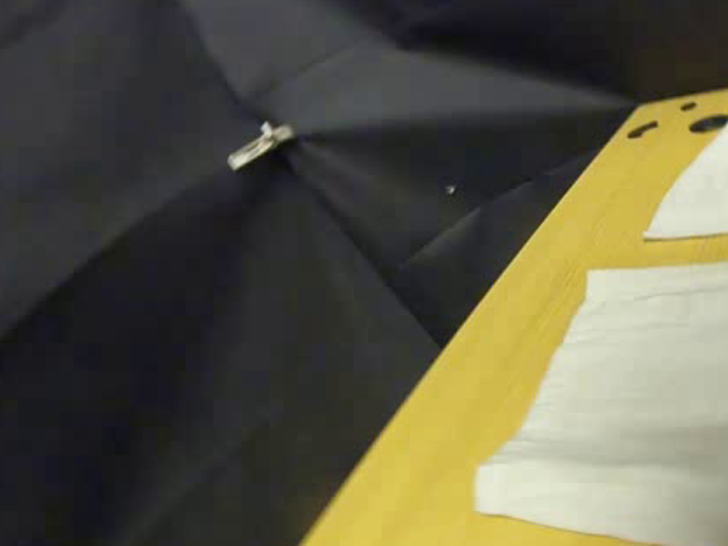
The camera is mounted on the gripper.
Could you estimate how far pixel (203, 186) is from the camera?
~71.3 cm
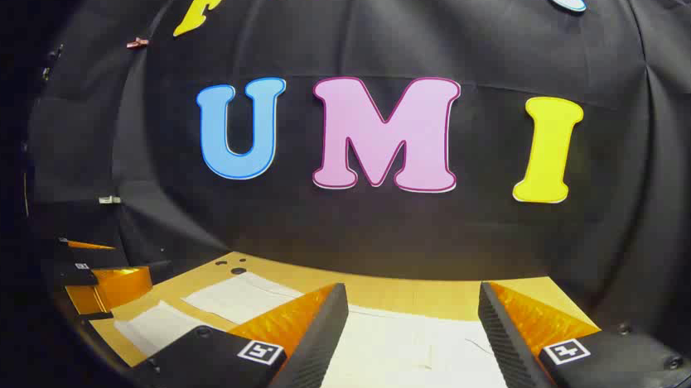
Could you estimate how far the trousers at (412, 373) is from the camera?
~35.2 cm
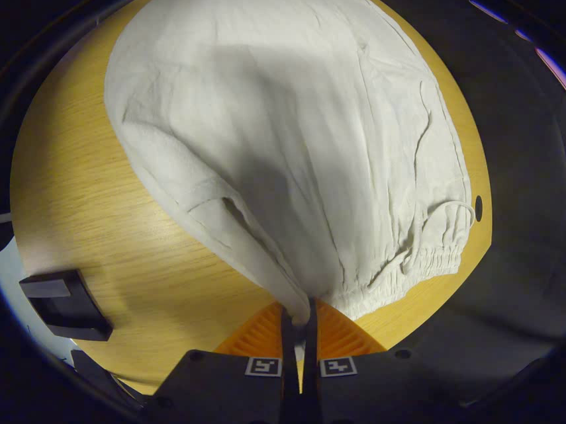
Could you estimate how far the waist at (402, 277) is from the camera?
~15.8 cm
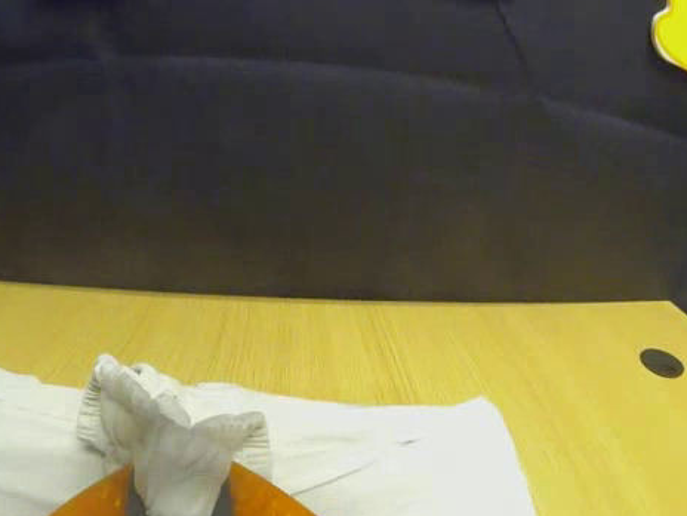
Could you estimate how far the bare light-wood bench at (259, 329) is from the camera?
~40.5 cm
